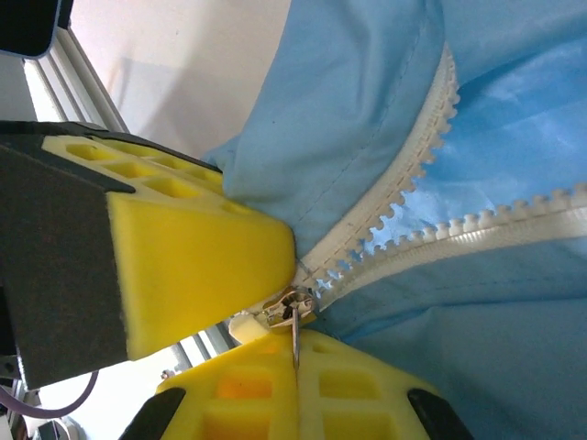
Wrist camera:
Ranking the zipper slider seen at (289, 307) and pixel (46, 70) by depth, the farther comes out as pixel (46, 70).
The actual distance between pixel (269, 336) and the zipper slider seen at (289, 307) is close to 0.8 cm.
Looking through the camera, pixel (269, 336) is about 8.5 cm away.
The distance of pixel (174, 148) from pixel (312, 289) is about 20.1 cm.
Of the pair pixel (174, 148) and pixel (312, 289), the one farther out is pixel (174, 148).
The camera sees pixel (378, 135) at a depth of 8.4 cm.
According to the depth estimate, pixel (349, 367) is 7.2 cm from the camera.
